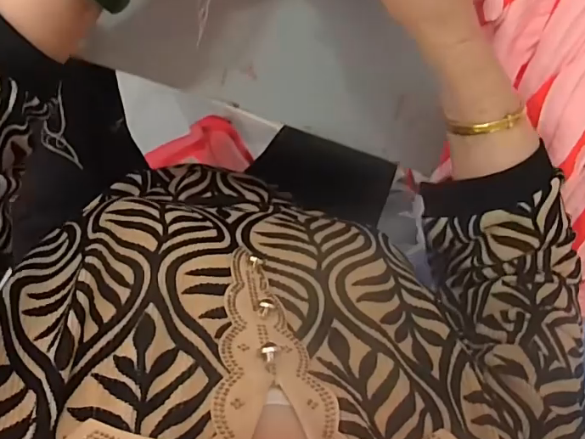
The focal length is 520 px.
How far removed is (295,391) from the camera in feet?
0.716

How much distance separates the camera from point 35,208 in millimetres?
454

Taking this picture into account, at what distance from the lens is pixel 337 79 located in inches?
13.80

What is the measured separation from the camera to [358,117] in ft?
1.184

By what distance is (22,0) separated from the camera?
19.2 centimetres

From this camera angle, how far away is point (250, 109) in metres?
0.337

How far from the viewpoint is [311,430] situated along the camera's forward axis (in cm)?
20.2

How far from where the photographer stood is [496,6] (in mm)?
339
